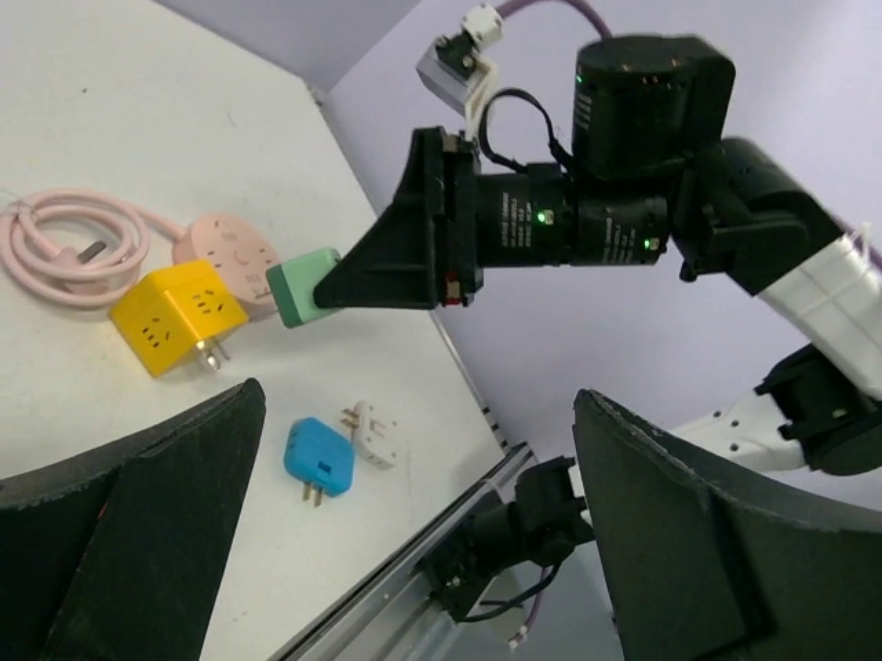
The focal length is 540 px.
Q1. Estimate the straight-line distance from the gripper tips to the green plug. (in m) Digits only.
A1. 0.210

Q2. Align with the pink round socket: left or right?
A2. left

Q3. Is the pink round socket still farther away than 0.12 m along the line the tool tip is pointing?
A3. Yes.

